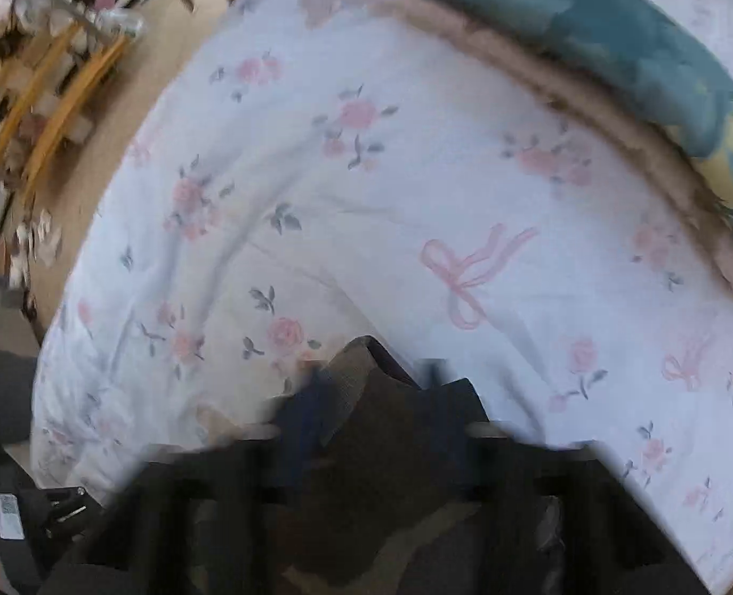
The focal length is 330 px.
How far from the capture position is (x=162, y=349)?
5.17 inches

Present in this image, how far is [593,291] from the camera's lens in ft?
0.362

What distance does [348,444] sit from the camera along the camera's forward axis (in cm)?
10.9

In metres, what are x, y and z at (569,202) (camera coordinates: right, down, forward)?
(0.082, -0.038, 0.111)

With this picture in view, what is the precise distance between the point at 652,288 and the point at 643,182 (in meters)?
0.049

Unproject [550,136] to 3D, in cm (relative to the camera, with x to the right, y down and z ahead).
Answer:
(7.7, -6.8, 11.1)

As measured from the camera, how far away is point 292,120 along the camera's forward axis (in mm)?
126

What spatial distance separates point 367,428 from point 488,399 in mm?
48

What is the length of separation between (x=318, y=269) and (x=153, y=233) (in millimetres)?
88

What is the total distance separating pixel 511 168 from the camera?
114 millimetres

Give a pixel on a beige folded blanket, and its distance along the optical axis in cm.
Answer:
(577, 109), 10.8 cm

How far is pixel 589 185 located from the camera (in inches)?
4.29

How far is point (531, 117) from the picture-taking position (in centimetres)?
11.2

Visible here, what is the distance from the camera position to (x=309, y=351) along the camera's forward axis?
0.409 ft

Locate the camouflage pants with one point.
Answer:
(377, 492)
